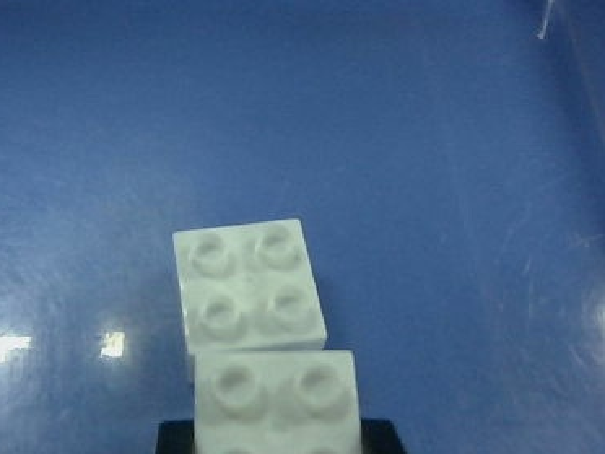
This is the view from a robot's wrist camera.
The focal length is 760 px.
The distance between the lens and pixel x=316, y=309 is 17.7 cm.
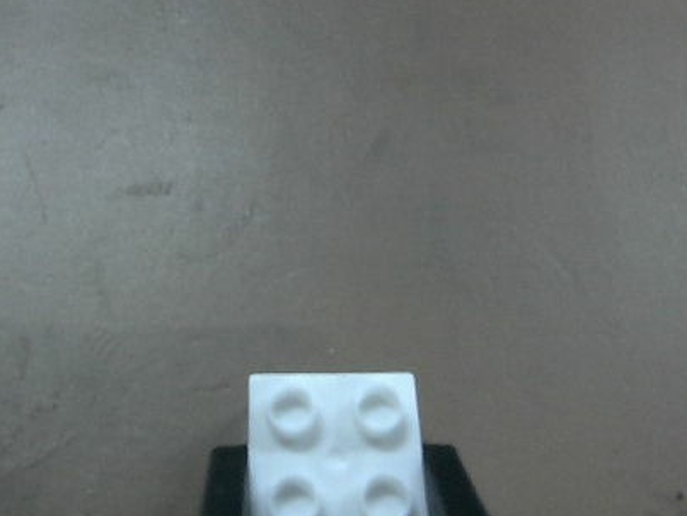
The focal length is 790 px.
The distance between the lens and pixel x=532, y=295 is 19.0 cm.
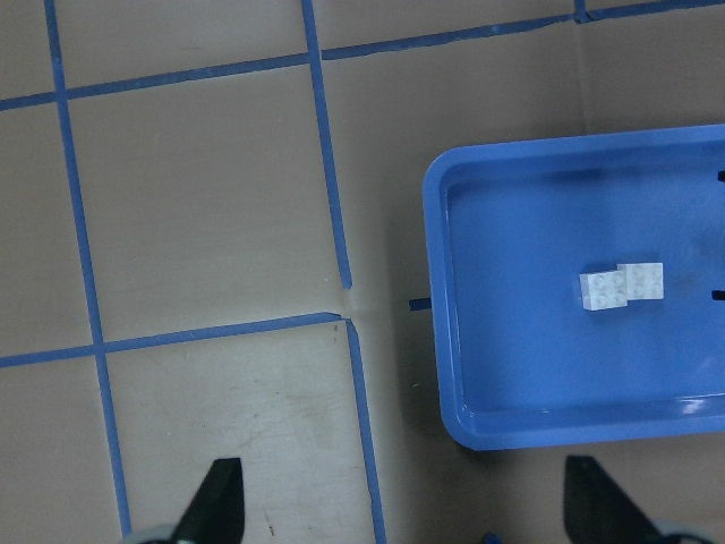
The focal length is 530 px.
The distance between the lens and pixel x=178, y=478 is 50.1 cm.
